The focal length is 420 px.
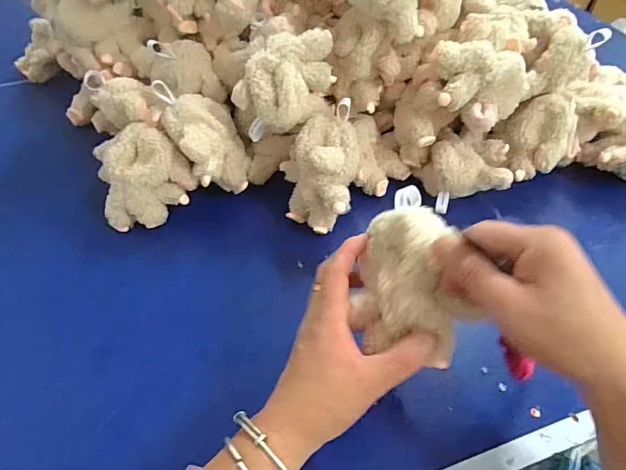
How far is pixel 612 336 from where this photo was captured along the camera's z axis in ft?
0.751

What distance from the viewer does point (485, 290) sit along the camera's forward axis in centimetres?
25.1

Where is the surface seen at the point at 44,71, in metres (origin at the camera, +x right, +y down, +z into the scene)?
(-0.443, -0.270, 0.697)

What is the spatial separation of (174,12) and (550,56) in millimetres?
419

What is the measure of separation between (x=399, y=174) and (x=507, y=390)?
0.264 metres

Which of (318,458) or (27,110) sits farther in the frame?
(27,110)

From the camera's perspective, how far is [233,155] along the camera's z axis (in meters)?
0.491

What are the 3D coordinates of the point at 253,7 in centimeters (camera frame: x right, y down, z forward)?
(-7.0, -26.8, 49.8)

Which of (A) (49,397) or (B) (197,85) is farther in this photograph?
(B) (197,85)

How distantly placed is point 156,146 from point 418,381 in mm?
355

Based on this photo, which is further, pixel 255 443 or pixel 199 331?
pixel 199 331

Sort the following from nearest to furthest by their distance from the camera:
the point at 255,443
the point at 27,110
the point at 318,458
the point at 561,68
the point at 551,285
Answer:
the point at 551,285
the point at 255,443
the point at 318,458
the point at 561,68
the point at 27,110

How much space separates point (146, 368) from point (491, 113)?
1.373ft

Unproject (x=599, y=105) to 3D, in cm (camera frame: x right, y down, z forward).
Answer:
(32.3, -14.7, 47.6)

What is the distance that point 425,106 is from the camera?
1.531 feet

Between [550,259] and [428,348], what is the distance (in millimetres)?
99

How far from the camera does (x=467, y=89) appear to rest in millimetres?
432

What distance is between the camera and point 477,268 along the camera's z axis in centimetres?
25.6

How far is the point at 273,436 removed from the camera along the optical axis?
11.07 inches

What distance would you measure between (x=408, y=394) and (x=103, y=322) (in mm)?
301

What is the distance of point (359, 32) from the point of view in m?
0.461

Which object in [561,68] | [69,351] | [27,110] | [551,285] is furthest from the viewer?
[27,110]

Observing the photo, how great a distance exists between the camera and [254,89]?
0.433 metres
